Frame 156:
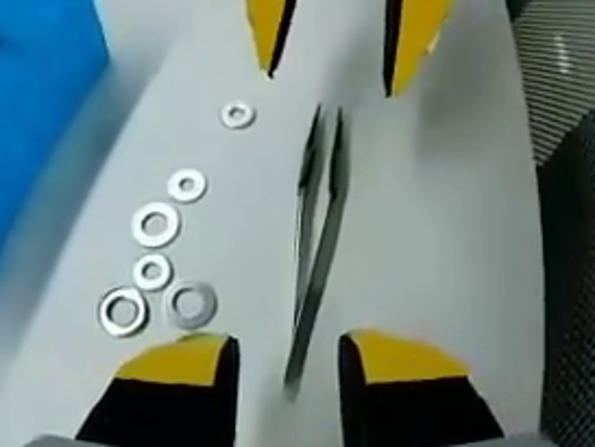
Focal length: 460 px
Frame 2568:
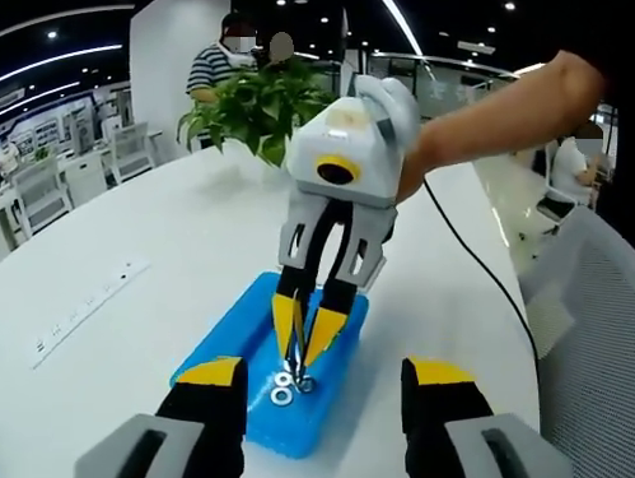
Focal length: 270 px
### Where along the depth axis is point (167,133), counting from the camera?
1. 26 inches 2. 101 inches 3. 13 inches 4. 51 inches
2

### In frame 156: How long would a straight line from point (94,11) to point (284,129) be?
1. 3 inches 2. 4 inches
2

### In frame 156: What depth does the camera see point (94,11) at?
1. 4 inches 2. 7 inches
2

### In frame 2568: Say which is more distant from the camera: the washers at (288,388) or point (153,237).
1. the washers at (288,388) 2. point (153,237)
2

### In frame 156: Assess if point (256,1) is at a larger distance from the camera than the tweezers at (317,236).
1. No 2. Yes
1

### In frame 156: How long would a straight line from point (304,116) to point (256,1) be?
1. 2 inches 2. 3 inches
2

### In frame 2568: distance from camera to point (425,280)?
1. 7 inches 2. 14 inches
2

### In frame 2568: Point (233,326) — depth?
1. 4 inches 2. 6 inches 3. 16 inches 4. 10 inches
4

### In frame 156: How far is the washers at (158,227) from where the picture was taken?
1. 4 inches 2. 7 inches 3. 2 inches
2

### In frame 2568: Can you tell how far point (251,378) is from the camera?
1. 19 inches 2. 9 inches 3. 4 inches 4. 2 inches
2

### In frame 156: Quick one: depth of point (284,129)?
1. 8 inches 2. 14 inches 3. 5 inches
1

